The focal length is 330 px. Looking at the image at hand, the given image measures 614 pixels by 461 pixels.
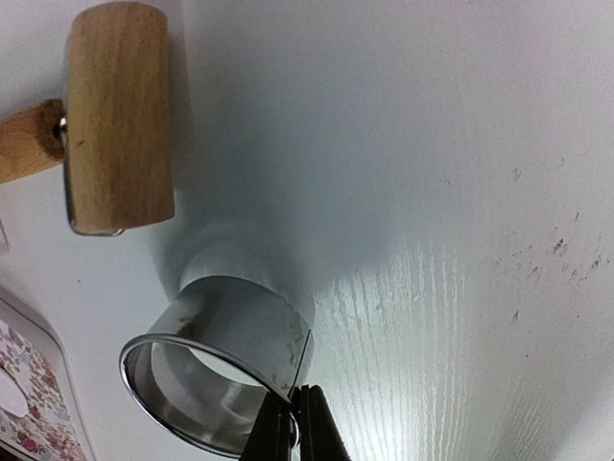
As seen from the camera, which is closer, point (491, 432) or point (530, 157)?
point (530, 157)

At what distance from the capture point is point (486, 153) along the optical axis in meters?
0.091

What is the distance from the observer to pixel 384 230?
10.6 cm

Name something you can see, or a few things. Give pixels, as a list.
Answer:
- shiny metal ring (240, 327)

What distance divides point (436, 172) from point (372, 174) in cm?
2.1

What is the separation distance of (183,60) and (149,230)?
6.3 centimetres

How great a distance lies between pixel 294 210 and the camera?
10.7cm

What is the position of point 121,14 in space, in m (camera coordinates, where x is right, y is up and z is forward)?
(-0.046, 0.056, 0.064)

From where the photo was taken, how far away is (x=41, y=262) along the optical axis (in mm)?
136

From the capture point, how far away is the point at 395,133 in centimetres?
9.3

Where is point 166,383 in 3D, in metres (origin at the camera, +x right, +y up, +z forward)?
(-0.049, -0.055, 0.105)

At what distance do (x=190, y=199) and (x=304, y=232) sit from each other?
4.1 centimetres

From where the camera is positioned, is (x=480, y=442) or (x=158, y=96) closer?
(x=158, y=96)

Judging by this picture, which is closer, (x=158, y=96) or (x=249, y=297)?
(x=158, y=96)

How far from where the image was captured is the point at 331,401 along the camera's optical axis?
14.2 cm

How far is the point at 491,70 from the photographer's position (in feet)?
0.265

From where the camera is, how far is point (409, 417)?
14.2 cm

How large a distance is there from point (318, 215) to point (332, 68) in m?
0.046
